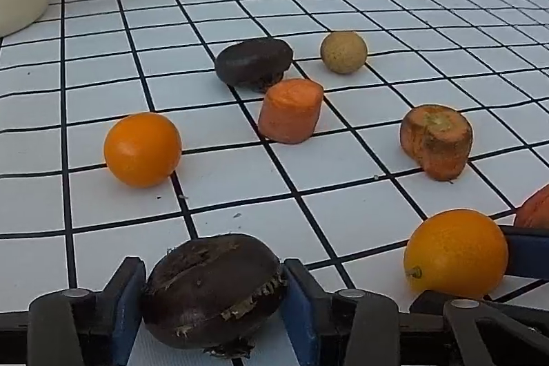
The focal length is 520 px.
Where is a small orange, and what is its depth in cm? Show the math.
Location: (143, 148)
Endpoints: (105, 159), (180, 141)
Size in pixels = sqrt((180 - 105)**2 + (159 - 141)**2) = 77 px
Physical size ~ 3.2 cm
Depth = focal length * physical size / size in pixels = 520 * 3.2 / 77 = 21.6 cm
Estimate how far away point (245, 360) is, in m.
0.150
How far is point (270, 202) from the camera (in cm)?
21.1
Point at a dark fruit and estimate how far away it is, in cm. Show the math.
Location: (212, 291)
Endpoints: (146, 282), (281, 301)
Size in pixels = sqrt((281 - 146)**2 + (301 - 282)**2) = 136 px
Physical size ~ 3.6 cm
Depth = focal length * physical size / size in pixels = 520 * 3.6 / 136 = 13.8 cm
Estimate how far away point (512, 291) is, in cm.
16.5
